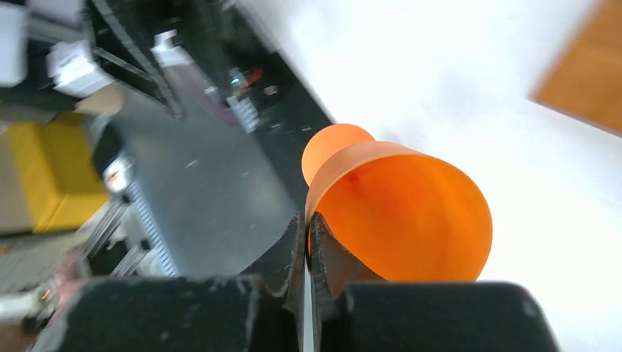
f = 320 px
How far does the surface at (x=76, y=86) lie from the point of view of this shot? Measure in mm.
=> approximately 452 millimeters
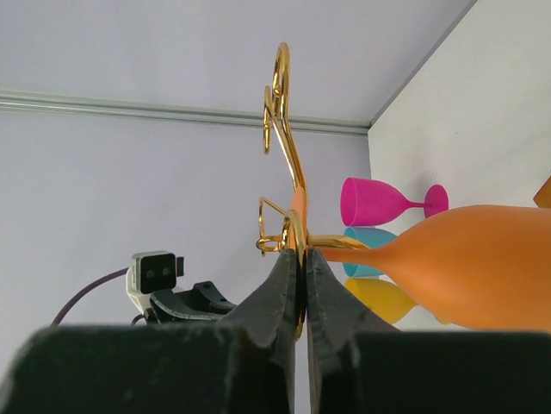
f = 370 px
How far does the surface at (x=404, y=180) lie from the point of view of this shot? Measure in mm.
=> approximately 763 millimeters
